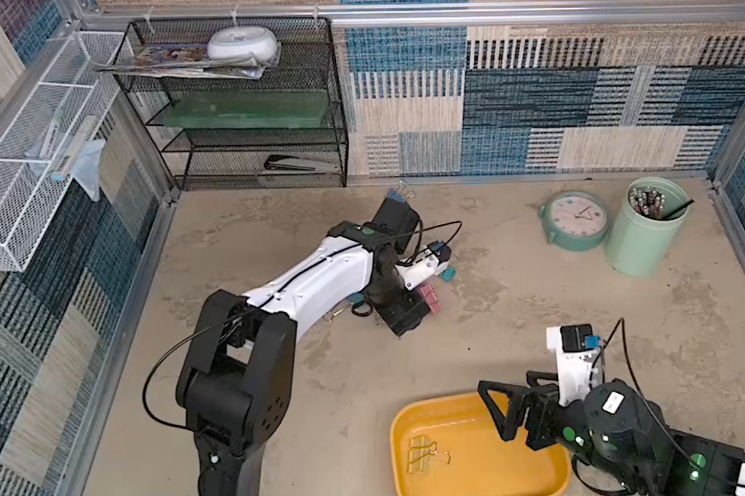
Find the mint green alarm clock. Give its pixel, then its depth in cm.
(570, 220), 112.5 cm
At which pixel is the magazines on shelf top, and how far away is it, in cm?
(184, 59), 93.3 cm
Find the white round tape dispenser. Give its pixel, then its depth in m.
(235, 45), 0.910 m
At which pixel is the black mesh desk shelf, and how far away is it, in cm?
(253, 103), 109.3 cm
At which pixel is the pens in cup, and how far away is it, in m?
(652, 204), 0.951 m
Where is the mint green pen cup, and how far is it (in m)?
(640, 246), 1.033 m
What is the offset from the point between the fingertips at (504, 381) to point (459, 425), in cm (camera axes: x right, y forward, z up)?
-5.0, 13.5, -10.2
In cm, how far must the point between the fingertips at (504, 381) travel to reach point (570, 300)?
33.6
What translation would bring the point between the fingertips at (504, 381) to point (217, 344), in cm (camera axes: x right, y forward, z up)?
-29.9, -21.6, 8.9
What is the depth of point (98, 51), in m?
0.968
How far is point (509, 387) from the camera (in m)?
0.670
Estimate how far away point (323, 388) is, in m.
0.939
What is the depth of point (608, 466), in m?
0.614
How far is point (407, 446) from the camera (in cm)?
87.0
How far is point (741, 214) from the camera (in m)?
1.203
